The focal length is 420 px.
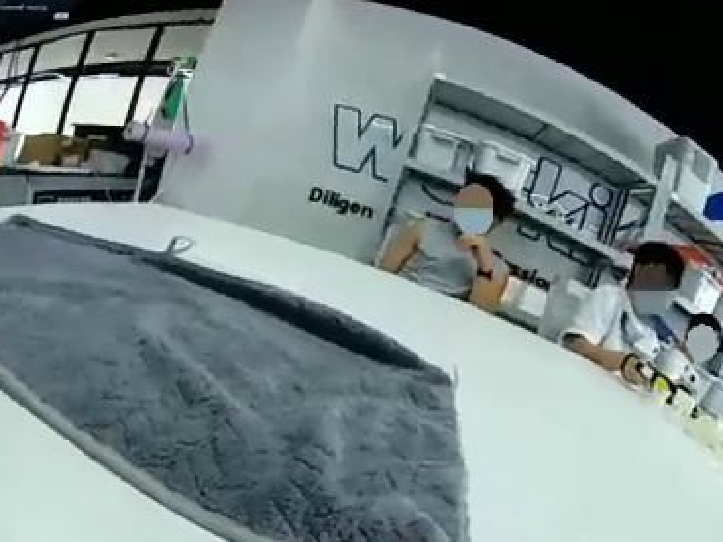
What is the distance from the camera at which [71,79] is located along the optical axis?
11.676 feet

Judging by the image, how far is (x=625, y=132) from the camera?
2.985 meters

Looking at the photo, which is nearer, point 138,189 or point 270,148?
point 138,189

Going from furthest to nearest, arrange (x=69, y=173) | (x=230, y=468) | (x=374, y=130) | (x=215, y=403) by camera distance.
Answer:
(x=374, y=130)
(x=69, y=173)
(x=215, y=403)
(x=230, y=468)

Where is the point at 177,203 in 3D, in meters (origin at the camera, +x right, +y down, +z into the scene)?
(-1.517, -0.644, 3.262)

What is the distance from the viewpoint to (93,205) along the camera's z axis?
0.978 m

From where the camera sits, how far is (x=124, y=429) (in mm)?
181

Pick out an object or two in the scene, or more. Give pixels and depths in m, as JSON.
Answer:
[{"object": "towel", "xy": [203, 395], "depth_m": 0.235}]

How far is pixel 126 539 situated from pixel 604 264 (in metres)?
3.583

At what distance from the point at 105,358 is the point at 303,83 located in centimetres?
335.9

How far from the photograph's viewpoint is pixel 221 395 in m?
0.242

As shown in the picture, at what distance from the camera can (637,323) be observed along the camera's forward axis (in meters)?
1.540

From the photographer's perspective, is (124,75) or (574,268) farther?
(124,75)

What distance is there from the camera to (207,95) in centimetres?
315.8

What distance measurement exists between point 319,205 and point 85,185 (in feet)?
5.866

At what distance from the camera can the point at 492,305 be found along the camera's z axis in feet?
6.073

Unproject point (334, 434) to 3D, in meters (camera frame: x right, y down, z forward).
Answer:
(-0.016, 0.101, 0.242)

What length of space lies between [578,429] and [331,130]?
3150 mm
